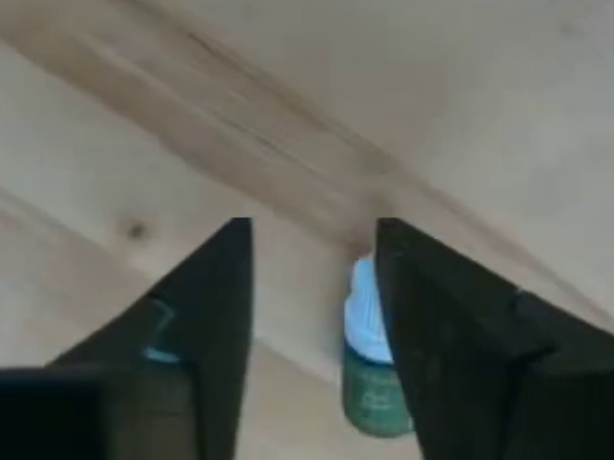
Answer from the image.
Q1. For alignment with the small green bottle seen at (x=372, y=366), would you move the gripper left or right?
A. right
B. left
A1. A

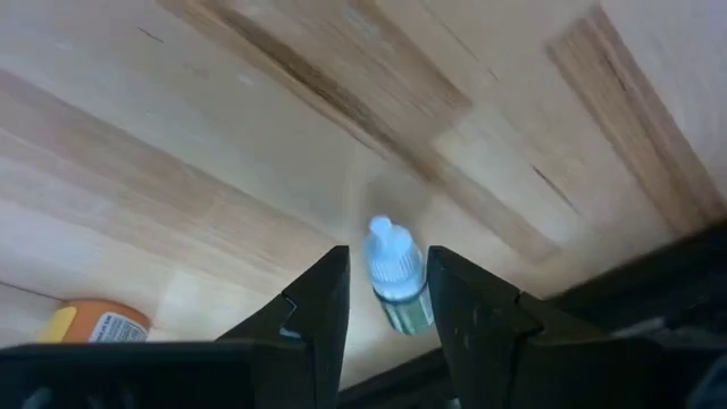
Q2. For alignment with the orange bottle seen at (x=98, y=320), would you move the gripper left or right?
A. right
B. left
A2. B

